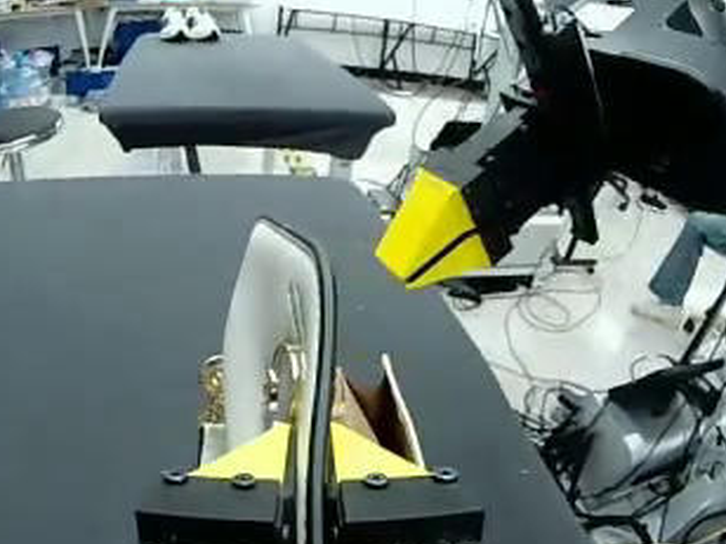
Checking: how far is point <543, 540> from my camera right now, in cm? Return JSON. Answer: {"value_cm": 30.7}
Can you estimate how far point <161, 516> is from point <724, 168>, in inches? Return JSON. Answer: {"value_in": 7.9}
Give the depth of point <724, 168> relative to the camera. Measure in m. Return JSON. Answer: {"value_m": 0.146}
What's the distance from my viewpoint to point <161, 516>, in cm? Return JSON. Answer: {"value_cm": 7.2}
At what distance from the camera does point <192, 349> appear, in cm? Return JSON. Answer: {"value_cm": 41.1}
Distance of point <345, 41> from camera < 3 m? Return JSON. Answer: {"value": false}
